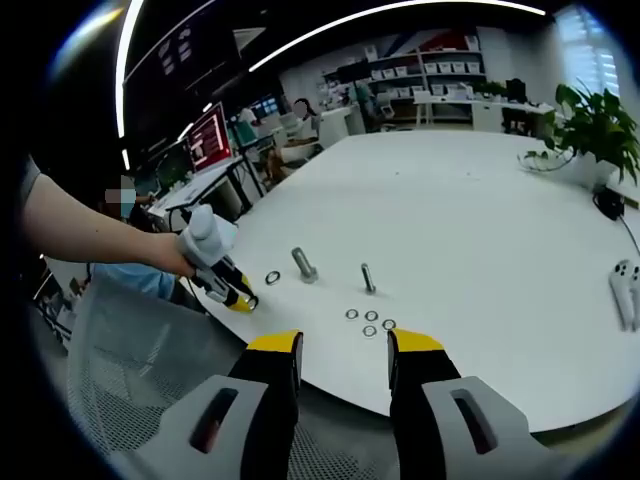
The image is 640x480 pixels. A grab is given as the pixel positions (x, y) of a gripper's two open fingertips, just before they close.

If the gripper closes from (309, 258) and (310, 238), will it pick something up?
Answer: No

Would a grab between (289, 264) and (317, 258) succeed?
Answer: Yes

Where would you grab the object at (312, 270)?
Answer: [[298, 273], [307, 255]]

